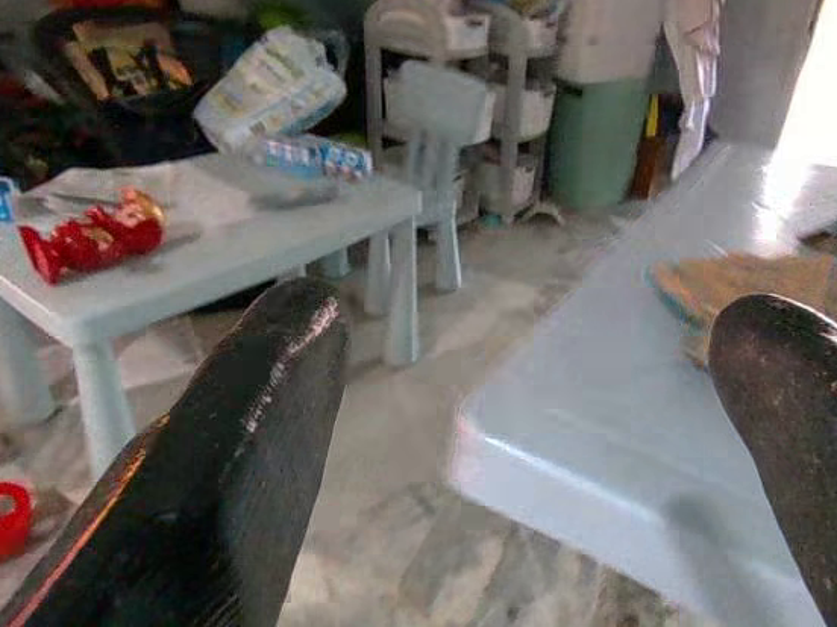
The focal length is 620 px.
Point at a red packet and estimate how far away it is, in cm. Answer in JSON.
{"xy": [84, 237], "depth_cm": 87.3}
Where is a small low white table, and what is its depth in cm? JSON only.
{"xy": [199, 240], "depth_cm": 100.9}
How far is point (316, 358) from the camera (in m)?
0.08
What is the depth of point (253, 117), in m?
1.55
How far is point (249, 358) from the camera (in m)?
0.07
